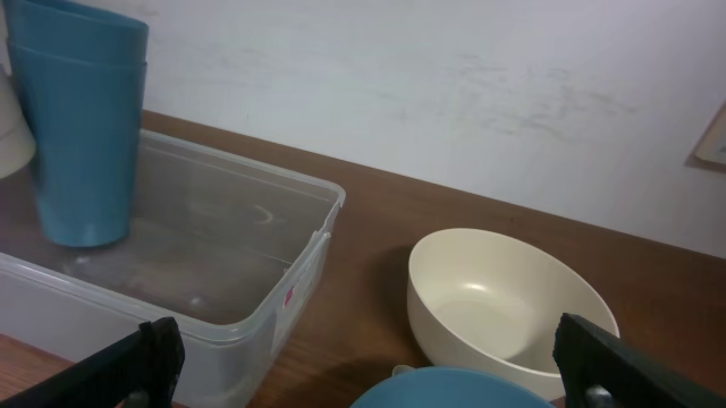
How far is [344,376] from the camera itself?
0.281 m

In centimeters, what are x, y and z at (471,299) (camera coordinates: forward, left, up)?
(37.7, -11.5, -10.0)

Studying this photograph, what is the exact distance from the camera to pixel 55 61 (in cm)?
24.7

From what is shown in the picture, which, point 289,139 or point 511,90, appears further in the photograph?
point 289,139

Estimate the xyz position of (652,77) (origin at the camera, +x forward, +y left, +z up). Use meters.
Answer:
(0.487, -0.392, 0.167)

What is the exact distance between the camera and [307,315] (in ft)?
1.079

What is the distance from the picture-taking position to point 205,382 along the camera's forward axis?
20.9 cm

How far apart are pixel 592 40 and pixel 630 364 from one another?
21.57 inches

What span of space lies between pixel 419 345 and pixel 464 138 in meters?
0.377

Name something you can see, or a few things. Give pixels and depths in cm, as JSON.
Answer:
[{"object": "blue cup", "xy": [83, 136], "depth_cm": 28.2}]

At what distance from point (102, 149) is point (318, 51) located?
0.369m

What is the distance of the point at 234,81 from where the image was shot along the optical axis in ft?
2.065

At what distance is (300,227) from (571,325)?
0.929 ft

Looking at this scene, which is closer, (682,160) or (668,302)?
(668,302)

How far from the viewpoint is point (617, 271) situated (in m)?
0.487

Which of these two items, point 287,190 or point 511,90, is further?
point 511,90

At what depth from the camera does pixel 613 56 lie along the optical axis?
48.7 centimetres

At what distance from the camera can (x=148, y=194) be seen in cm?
37.5
